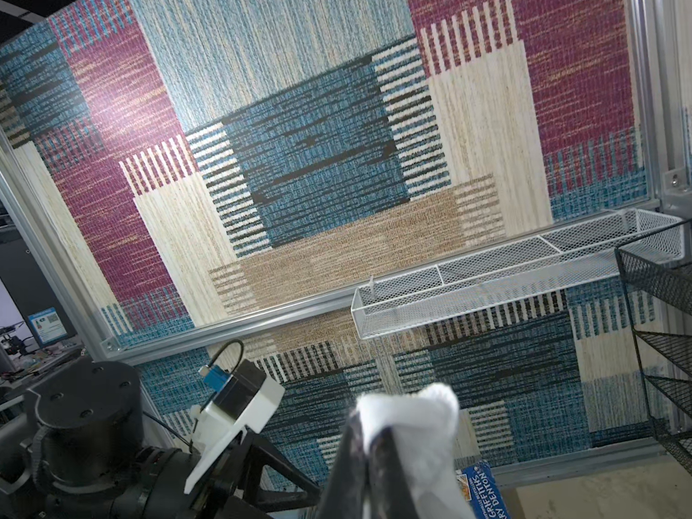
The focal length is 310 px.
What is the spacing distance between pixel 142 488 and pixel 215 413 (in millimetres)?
75

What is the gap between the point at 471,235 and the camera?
19.85 inches

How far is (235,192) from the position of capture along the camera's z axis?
0.54m

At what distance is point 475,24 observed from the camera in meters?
0.42

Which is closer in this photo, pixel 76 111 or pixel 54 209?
pixel 76 111

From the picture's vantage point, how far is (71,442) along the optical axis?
219 millimetres

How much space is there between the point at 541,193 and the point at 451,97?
19.9 centimetres

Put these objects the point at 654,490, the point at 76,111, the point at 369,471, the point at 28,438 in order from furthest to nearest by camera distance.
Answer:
the point at 76,111
the point at 654,490
the point at 28,438
the point at 369,471

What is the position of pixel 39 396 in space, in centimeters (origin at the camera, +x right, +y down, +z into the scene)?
(-21.2, 8.9, 23.1)

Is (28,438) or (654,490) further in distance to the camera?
(654,490)

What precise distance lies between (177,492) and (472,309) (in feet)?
1.23

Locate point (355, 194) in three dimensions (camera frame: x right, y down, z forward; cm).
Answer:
(1.7, -10.1, 51.2)

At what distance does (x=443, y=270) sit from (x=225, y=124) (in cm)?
41.7

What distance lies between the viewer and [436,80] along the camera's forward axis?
1.462 ft

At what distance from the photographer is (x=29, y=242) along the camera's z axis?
0.59 metres

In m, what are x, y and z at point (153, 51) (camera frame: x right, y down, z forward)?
(-0.298, -0.302, 0.496)

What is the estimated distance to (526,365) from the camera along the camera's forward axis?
1.823 feet

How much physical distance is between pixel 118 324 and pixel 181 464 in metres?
0.50

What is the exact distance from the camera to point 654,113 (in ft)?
1.29

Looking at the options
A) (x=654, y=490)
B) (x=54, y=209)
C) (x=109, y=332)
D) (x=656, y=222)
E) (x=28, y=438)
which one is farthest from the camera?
(x=109, y=332)

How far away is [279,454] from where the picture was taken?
0.31 m

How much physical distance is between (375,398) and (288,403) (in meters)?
0.63

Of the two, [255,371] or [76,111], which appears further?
[76,111]
